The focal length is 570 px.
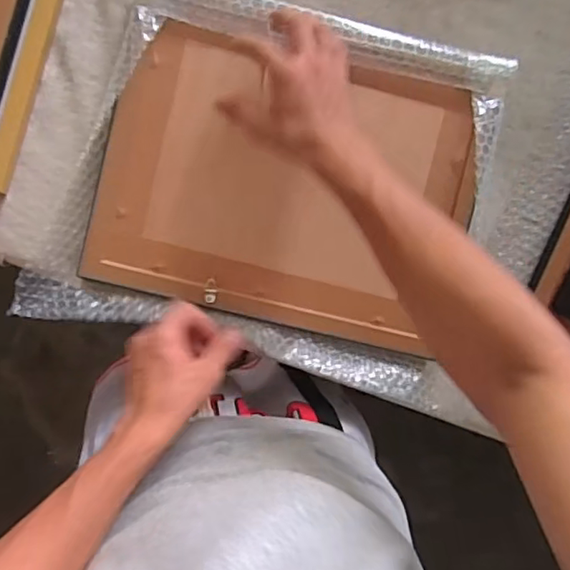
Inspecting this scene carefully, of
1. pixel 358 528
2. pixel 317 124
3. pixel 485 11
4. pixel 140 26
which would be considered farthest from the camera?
pixel 485 11

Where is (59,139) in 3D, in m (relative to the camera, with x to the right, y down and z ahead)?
(-0.224, -0.144, 0.562)

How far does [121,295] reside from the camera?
54.9 centimetres

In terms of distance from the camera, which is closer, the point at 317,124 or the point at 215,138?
the point at 317,124

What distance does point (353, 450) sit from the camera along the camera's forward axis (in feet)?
1.69

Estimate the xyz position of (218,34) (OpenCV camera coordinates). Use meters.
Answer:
(-0.063, -0.236, 0.532)

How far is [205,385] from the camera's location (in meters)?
0.45

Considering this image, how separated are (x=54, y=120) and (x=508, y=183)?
18.18 inches

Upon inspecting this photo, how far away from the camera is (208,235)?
0.56 meters

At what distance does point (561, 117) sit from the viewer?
0.58m

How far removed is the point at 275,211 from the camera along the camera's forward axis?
56.9 cm

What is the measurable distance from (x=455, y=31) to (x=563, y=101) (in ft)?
0.44

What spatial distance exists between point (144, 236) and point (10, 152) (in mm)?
152

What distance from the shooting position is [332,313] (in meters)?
0.56

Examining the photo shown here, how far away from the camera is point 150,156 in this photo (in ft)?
1.77

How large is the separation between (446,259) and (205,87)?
0.30 m

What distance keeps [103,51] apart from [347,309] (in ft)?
1.14

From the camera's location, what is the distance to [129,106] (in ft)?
1.74

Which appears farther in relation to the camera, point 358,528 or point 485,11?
point 485,11

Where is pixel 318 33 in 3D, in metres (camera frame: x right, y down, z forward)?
(0.028, -0.213, 0.479)

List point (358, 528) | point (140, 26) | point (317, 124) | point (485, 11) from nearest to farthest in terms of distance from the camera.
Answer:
point (358, 528)
point (317, 124)
point (140, 26)
point (485, 11)

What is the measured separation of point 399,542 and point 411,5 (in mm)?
490
